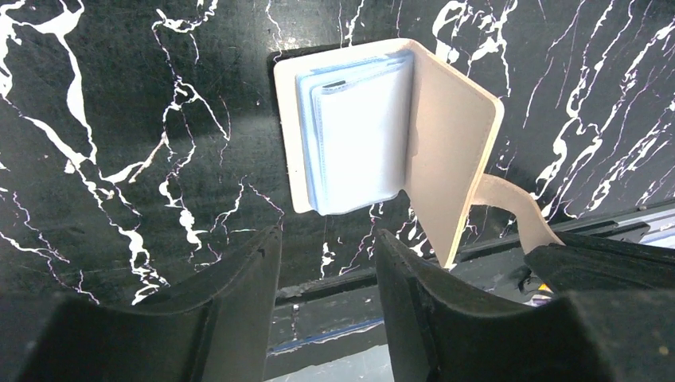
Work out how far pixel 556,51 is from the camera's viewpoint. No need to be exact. 23 centimetres.
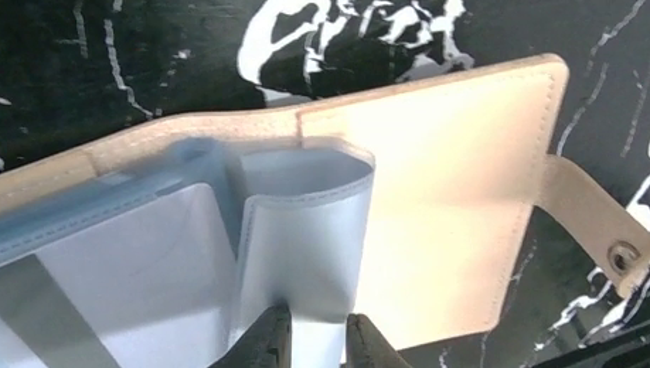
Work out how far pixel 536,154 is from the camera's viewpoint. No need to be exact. 16 centimetres.
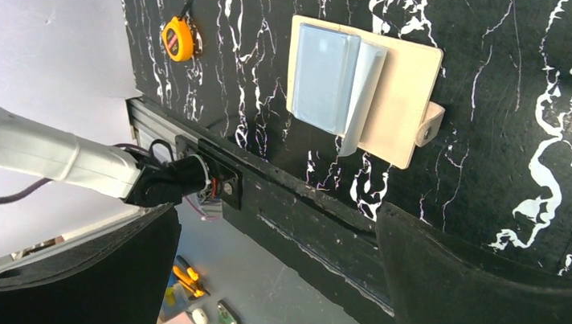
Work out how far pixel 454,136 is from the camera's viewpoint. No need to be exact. 28 centimetres.
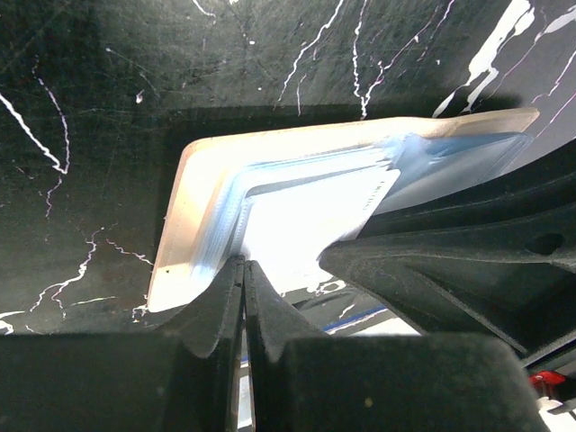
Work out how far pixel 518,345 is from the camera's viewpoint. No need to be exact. 14 centimetres.
